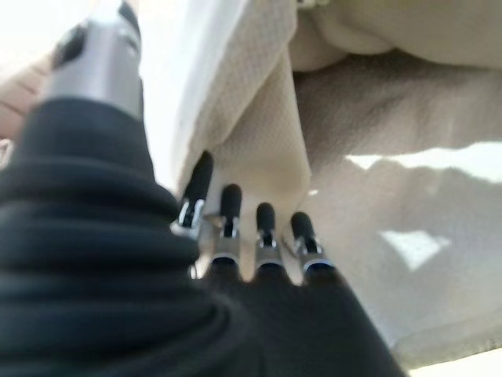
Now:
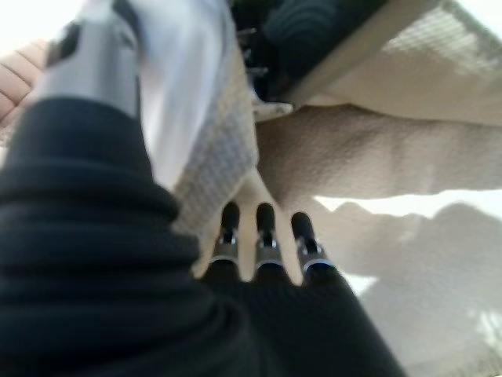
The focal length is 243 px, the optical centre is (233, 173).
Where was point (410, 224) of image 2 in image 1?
[428, 180]
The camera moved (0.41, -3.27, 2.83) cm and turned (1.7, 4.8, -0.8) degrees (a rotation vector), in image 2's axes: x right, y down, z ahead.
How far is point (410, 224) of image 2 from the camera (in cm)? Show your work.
Same point in image 1: (428, 180)
Lens distortion: too large to triangulate
Depth by eye ~ 25.2 cm
